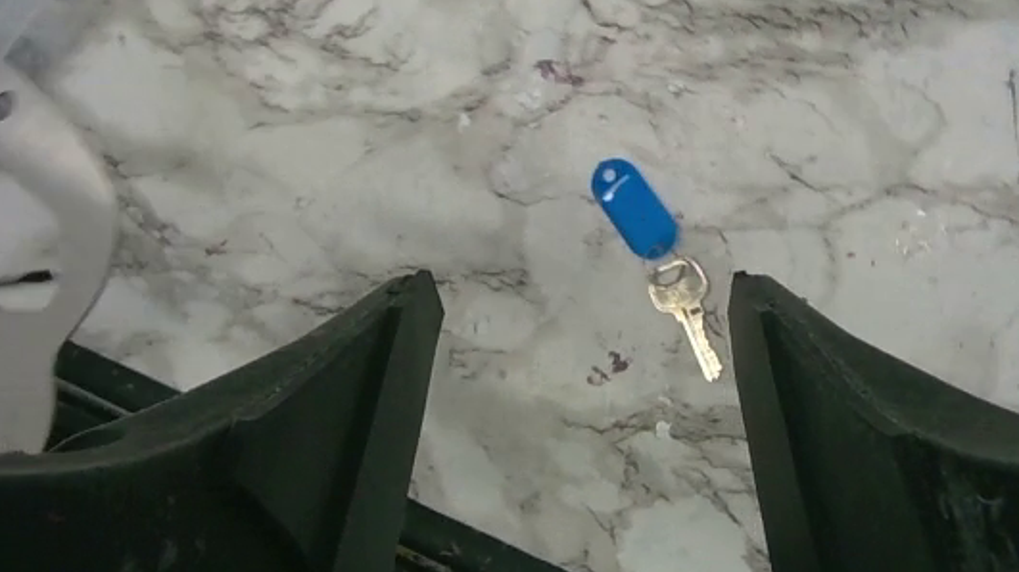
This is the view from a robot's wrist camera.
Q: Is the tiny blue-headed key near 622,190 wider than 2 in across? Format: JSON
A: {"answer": false}
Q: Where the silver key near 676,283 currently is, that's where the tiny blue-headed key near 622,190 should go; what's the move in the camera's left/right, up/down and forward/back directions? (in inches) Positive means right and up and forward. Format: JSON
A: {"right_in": 0.9, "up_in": -1.5, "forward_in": -0.2}
